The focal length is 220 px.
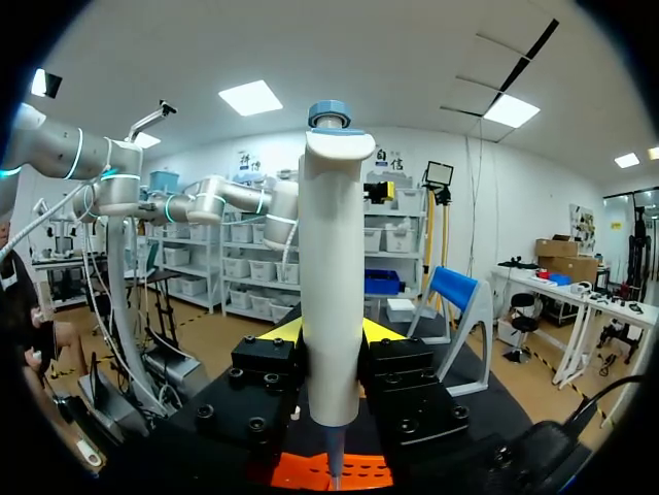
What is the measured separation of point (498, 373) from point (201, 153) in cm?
501.3

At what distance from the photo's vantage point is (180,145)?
297.7 centimetres

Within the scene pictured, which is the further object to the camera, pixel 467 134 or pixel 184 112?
pixel 467 134

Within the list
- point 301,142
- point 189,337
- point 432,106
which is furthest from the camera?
point 301,142

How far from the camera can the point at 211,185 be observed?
697 mm

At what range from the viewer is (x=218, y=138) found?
2976 millimetres

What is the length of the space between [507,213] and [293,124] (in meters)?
3.317

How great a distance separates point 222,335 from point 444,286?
222.6cm

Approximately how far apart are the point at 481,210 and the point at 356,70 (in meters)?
2.327

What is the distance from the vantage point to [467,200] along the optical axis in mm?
2478

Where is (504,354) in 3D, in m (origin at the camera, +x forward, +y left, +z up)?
(1.476, -1.732, -1.153)

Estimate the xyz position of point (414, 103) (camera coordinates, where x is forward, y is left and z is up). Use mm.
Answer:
(2006, -918, 1570)

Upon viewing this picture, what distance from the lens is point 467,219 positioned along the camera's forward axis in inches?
97.58

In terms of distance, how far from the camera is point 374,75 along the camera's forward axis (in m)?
1.624

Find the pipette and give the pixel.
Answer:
(332, 279)

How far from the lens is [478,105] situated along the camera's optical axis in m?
1.705

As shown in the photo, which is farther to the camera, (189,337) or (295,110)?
(295,110)

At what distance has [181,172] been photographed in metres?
3.163
